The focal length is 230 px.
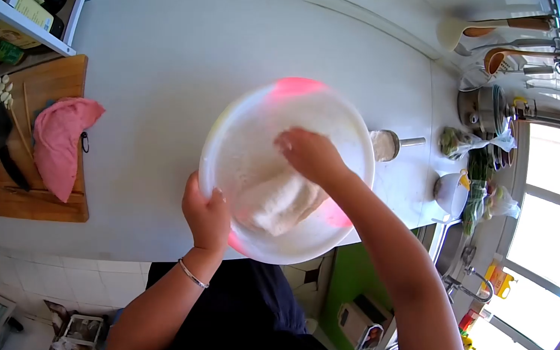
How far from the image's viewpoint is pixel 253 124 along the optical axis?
0.420 metres

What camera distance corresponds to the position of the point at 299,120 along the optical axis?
0.433m

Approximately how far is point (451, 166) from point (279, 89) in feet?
2.845

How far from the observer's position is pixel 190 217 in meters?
0.294

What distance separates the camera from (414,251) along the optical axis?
0.781 feet

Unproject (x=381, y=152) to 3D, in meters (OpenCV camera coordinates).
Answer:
(0.247, -0.056, 0.520)

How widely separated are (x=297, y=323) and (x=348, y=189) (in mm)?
286

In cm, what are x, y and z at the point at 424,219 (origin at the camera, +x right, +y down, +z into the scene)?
(51.4, 14.9, 69.0)

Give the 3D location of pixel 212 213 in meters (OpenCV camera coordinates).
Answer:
(-0.089, 0.051, 0.291)

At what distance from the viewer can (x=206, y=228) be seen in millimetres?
289

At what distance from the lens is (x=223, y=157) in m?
0.419

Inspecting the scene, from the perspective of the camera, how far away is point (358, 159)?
0.424m

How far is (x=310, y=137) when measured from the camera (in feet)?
1.139

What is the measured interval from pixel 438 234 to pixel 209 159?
3.007ft

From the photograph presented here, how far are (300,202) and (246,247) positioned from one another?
0.134 metres

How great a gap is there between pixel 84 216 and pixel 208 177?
27.6 cm

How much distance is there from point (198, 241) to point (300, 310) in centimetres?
29.4

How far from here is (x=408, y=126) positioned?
2.016 ft
